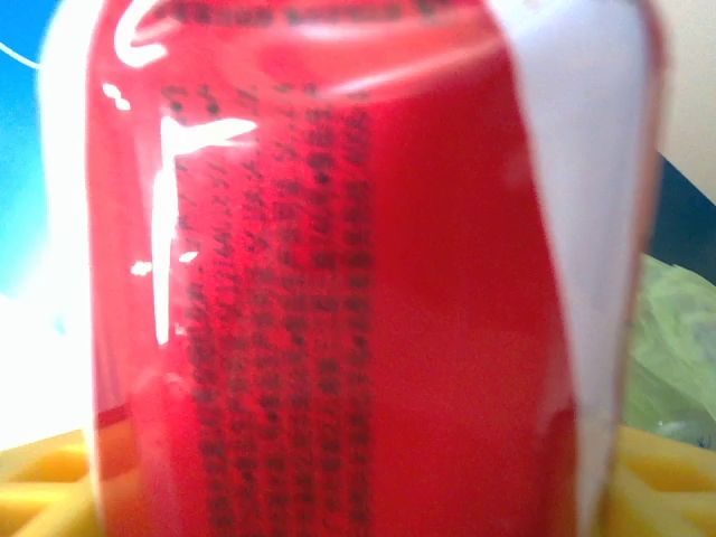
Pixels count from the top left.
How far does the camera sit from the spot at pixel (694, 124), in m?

about 0.160 m

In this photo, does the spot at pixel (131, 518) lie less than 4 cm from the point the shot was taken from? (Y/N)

N

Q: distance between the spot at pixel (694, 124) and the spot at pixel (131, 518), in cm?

about 20.5 cm

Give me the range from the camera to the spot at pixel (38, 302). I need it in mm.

about 304 mm

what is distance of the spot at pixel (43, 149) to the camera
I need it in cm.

about 29.2 cm

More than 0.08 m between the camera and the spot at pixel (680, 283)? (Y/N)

Y

